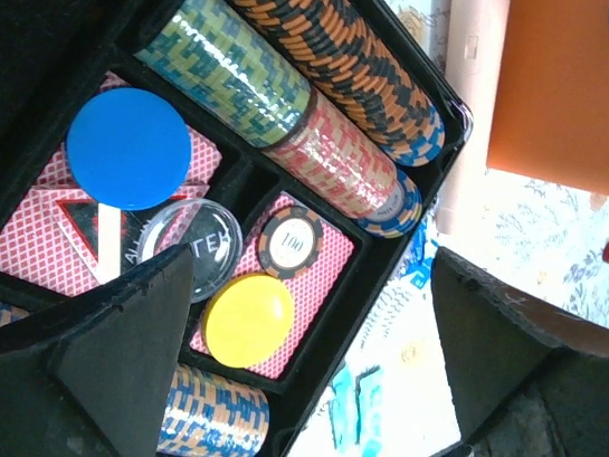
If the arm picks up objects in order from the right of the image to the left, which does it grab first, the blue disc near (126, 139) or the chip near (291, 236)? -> the chip
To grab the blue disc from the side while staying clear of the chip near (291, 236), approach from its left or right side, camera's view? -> left
